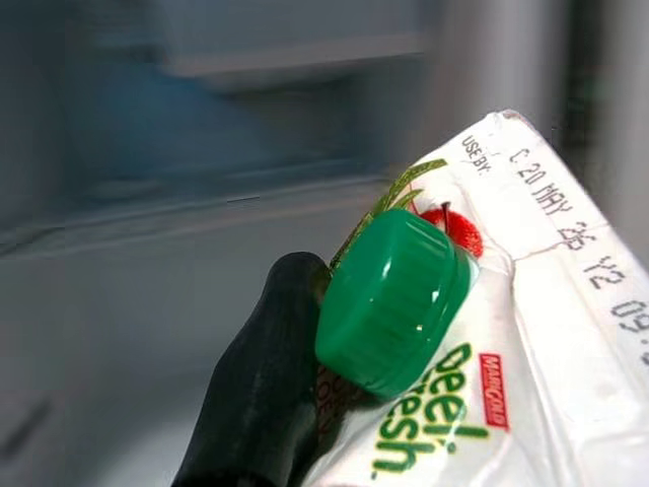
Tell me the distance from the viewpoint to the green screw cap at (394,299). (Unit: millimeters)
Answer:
About 59 mm
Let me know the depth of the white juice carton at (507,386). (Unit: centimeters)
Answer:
About 5.8 cm
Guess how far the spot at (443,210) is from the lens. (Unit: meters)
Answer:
About 0.074 m
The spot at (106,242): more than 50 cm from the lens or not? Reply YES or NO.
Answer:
NO
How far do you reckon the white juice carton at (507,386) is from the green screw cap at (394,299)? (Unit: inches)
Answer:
About 0.8 in
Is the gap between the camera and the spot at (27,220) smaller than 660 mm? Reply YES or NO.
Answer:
YES
